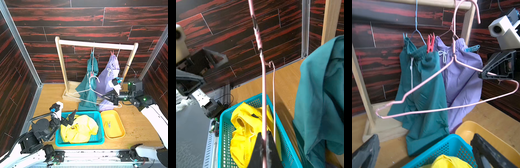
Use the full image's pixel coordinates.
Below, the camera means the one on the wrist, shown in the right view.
**From what the wrist cam shows, up or down to be dead-on the blue clothespin seen at (472, 48)?**
up

**fingertips to the blue clothespin seen at (472, 48), forward component along the gripper's axis only, in inches?**
12.6

**Left or right: where is the blue clothespin seen at (472, 48) relative to the jaws?**
right

